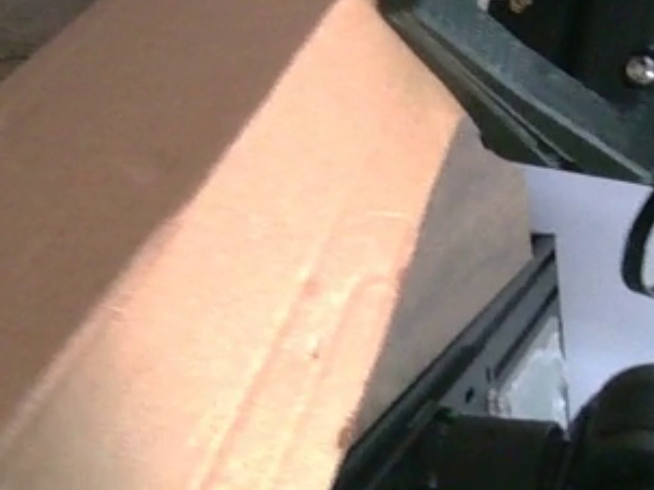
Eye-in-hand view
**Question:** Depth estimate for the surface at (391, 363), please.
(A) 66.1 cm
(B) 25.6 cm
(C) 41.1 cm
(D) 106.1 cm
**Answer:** (C) 41.1 cm

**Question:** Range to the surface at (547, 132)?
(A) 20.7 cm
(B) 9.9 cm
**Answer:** (A) 20.7 cm

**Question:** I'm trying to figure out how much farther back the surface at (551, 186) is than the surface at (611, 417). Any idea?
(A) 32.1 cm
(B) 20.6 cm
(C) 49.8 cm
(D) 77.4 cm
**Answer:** (A) 32.1 cm

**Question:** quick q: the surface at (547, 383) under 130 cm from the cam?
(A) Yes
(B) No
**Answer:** (A) Yes

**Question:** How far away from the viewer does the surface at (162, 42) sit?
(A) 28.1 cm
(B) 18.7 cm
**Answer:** (B) 18.7 cm

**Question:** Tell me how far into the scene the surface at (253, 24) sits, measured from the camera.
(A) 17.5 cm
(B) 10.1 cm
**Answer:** (A) 17.5 cm

